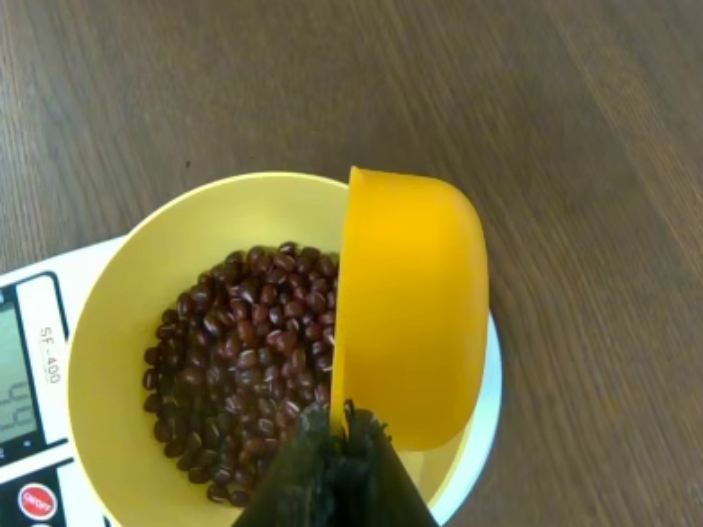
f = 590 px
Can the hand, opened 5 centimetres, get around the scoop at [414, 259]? yep
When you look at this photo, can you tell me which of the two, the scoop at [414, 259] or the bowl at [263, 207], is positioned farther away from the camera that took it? the bowl
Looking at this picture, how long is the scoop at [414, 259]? 5.6 centimetres
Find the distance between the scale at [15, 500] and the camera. 21.1 centimetres
